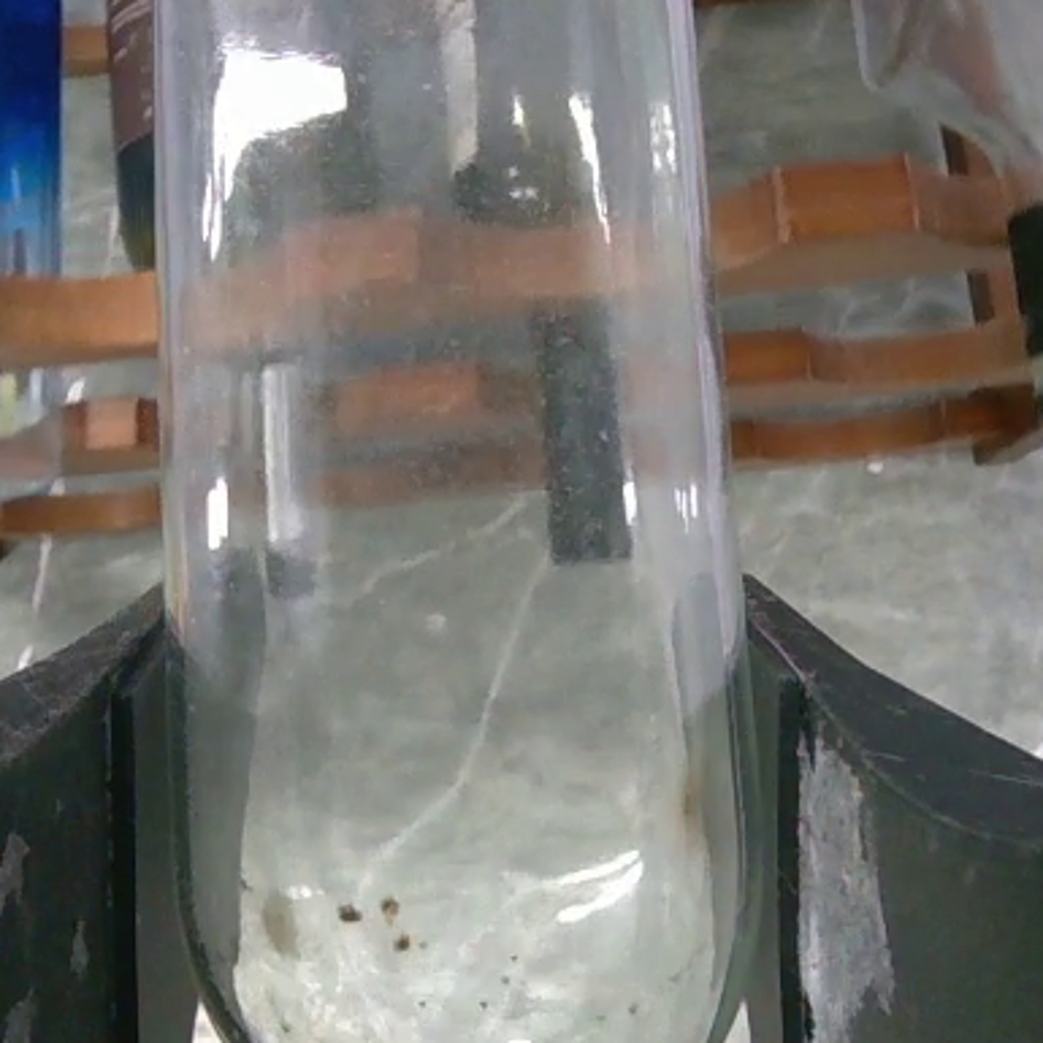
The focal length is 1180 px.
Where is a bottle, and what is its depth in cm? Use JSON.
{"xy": [456, 572], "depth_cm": 10.7}
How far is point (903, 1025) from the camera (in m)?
0.074
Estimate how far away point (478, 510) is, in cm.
10.8
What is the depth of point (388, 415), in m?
0.108
